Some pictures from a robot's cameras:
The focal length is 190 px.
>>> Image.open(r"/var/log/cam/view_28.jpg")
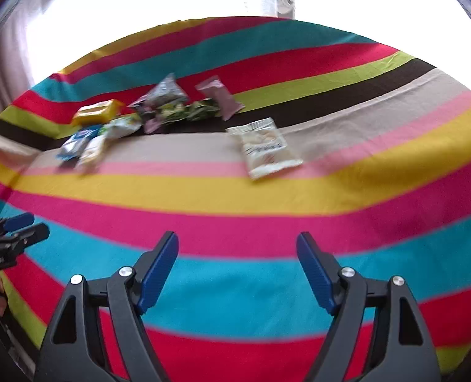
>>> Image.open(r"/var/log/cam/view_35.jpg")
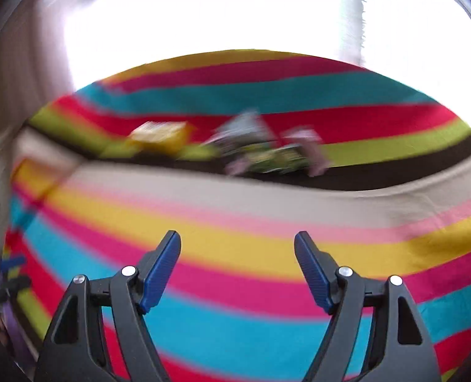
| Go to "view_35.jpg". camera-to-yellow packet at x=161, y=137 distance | 332 millimetres |
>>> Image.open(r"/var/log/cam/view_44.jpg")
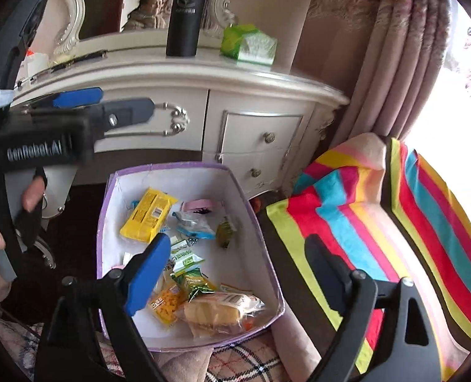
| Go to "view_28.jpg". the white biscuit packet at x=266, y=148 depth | 229 millimetres |
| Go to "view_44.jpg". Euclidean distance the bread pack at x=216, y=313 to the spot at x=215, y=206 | 262 millimetres |
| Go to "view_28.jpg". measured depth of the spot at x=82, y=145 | 252 millimetres |
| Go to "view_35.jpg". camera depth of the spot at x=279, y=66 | 289 millimetres |
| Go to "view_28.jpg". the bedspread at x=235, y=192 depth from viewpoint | 204 millimetres |
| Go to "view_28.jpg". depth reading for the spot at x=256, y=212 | 188 millimetres |
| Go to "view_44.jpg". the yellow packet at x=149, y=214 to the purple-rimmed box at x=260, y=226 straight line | 199 millimetres |
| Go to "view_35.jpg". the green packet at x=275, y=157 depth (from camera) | 292 millimetres |
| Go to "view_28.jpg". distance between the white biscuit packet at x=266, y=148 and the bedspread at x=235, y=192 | 71 millimetres |
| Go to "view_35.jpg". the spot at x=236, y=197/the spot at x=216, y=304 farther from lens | The spot at x=236, y=197 |
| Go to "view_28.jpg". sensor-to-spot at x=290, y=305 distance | 130 millimetres |
